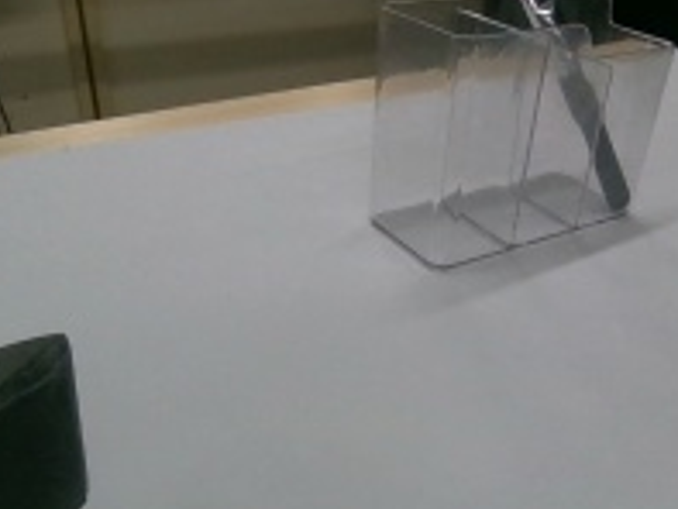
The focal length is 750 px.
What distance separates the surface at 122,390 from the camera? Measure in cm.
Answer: 25.3
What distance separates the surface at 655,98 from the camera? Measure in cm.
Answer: 34.6
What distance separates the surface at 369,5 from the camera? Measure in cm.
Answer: 178.1
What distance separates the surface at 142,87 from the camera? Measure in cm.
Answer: 157.1
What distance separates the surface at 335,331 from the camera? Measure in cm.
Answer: 28.7
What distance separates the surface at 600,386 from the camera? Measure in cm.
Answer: 26.2
